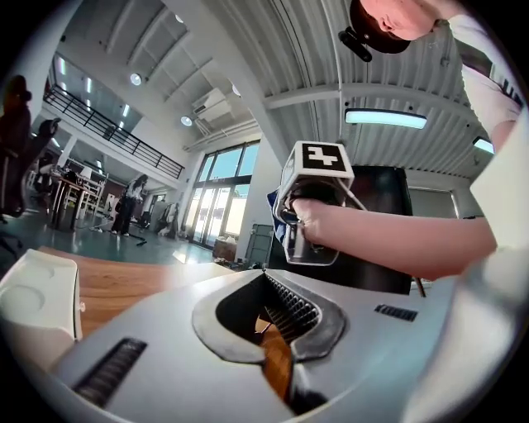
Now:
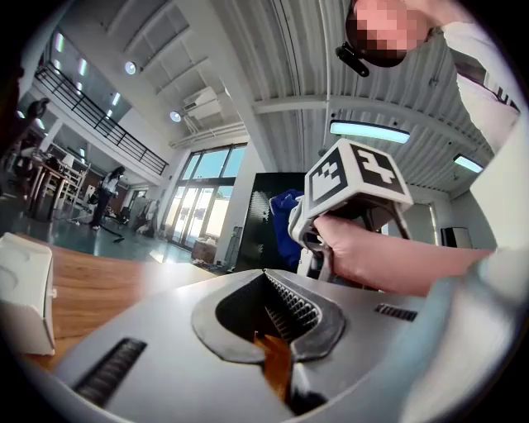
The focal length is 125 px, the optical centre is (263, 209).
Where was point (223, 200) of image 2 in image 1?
[240, 198]
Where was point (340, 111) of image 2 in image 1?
[353, 99]
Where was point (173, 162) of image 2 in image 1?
[189, 165]
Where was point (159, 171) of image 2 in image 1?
[176, 175]
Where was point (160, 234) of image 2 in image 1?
[181, 235]
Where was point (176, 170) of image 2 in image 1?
[192, 173]
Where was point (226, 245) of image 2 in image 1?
[246, 243]
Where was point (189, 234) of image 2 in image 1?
[209, 233]
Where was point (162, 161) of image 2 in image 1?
[178, 165]
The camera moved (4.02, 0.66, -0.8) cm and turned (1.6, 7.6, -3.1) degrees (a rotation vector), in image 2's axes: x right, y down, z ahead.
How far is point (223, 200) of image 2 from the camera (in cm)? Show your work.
Same point in image 1: (240, 198)
Lens distortion: small
With the camera's turn undone = (240, 198) rotated by (-1.6, -7.6, 3.1) degrees = (223, 199)
Parallax in y = 199 − 200 = -1 px, too small to triangulate
Estimated depth ≈ 403.2 cm
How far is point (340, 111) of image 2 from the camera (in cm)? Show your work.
Same point in image 1: (353, 99)
Lens distortion: too large to triangulate
Estimated depth ≈ 136.3 cm
